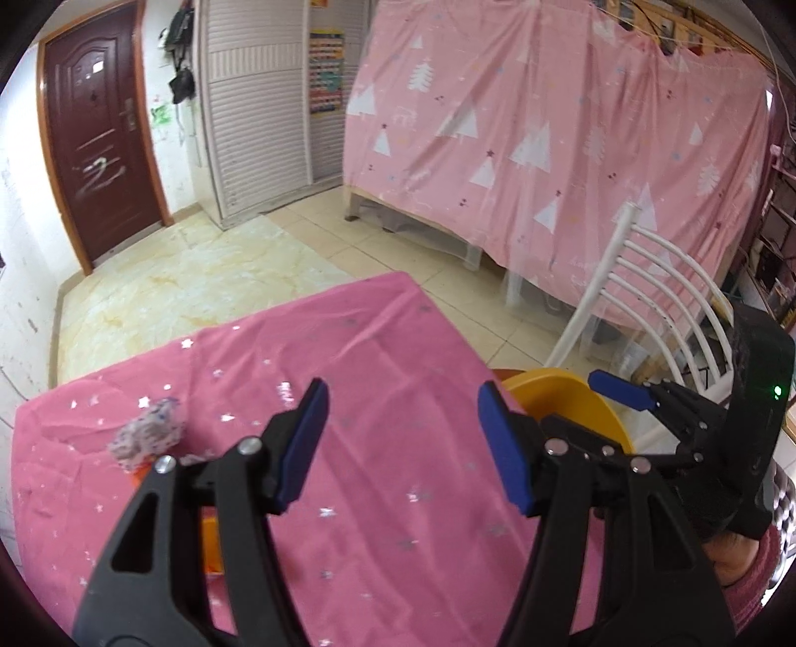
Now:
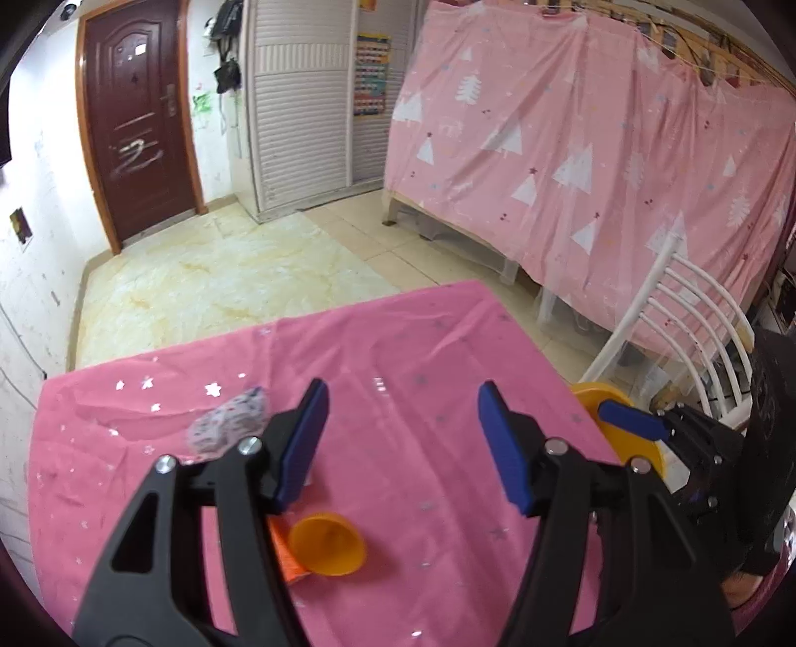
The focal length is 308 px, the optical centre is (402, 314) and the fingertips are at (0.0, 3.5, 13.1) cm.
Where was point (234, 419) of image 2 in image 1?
[144, 428]
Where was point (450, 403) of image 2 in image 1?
[356, 406]
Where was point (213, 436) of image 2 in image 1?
[127, 444]
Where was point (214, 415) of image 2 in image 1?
[130, 426]
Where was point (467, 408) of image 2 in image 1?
[377, 410]
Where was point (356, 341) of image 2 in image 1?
[267, 346]
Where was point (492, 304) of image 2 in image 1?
[413, 295]
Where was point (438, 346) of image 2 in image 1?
[349, 344]
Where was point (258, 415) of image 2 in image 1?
[165, 423]
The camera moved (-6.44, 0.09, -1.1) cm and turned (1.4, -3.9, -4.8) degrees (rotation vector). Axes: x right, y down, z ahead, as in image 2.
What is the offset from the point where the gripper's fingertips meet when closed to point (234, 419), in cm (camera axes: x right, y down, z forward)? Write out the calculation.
Same point in image 1: (144, 428)
Lens distortion: too large to triangulate
Estimated depth ≈ 15.6 cm
Right of the camera ≈ -10.1 cm
Down from the camera ≈ 6.3 cm
Offset = (right, down, depth) - fingertips = (-10.1, 6.3, 15.6) - (0.0, 3.5, 13.1) = (-10.1, 2.8, 2.5) cm
Would the fingertips close on that exact spot? no
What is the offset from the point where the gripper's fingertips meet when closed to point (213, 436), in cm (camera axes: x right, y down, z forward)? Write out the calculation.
Same point in image 1: (127, 444)
Lens distortion: too large to triangulate
Estimated depth ≈ 14.3 cm
Right of the camera ≈ -11.0 cm
Down from the camera ≈ 7.1 cm
Offset = (right, down, depth) - fingertips = (-11.0, 7.1, 14.3) - (0.0, 3.5, 13.1) = (-11.0, 3.6, 1.2) cm
Would the fingertips close on that exact spot? no
